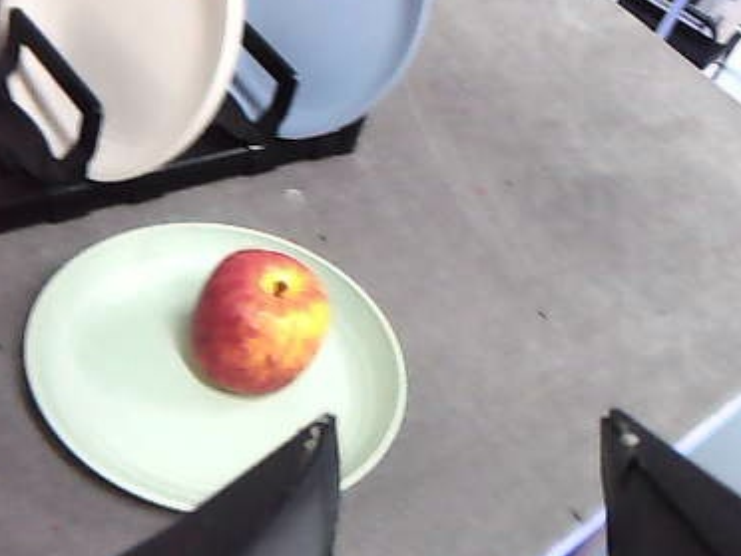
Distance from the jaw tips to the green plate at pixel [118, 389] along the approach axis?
Approximately 0.308 m.
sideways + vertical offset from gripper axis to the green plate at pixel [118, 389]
The gripper should go 0.185 m left and 0.159 m down.
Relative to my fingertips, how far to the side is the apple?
For the apple: 0.108 m left.
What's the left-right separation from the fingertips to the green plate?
0.185 m left.
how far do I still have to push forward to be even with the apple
0.317 m or so.
